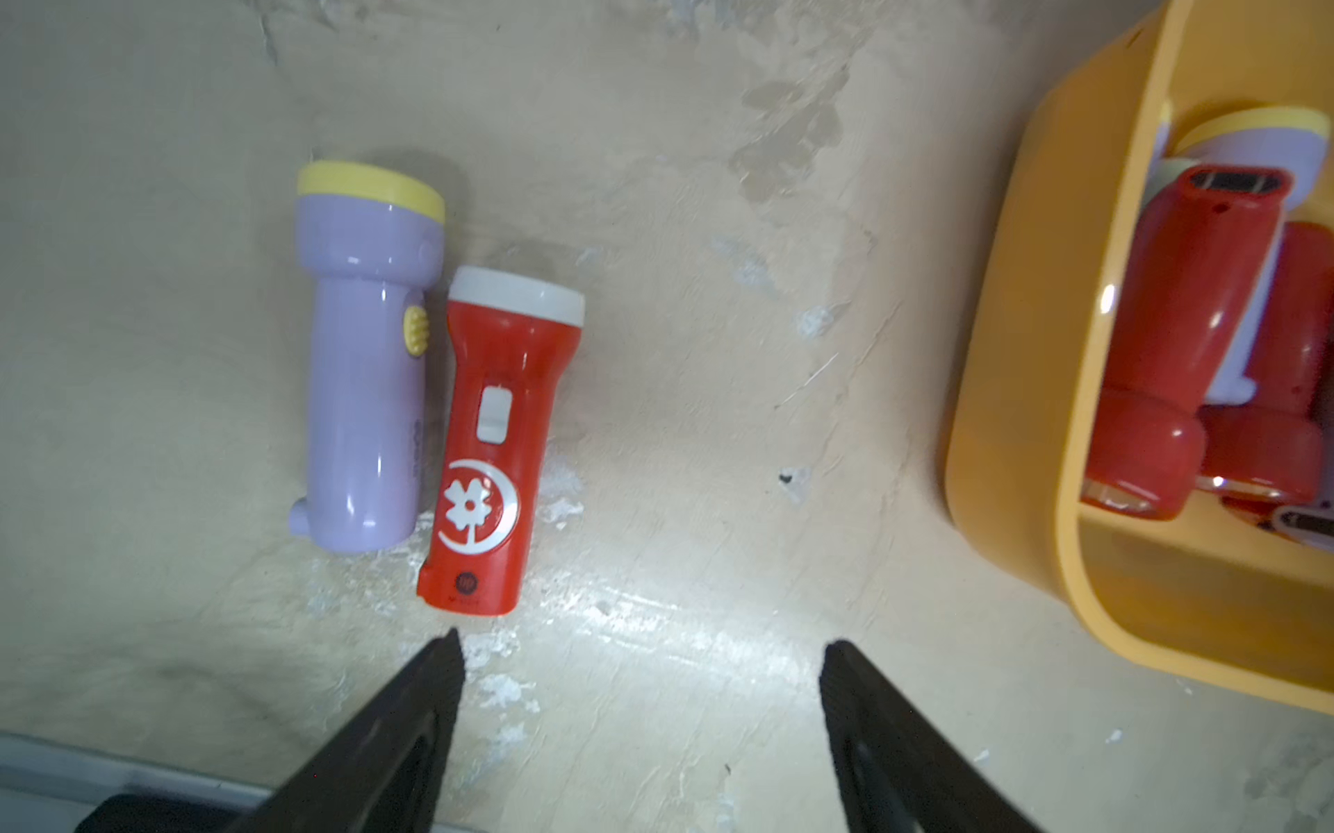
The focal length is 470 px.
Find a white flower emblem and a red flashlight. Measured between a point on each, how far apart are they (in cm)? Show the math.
White flower emblem: pixel (470, 510), depth ~ 16.2 cm
Red flashlight: pixel (516, 319), depth ~ 15.2 cm
Difference in the image plane ~ 6.3 cm
Depth difference = 16.2 - 15.2 = 1.0 cm
Total distance = sqrt(difference in the image plane**2 + depth difference**2) = sqrt(6.3**2 + 1.0**2) = 6.4 cm
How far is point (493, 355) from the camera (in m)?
0.155
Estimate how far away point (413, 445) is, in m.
0.166
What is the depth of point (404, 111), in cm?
18.9
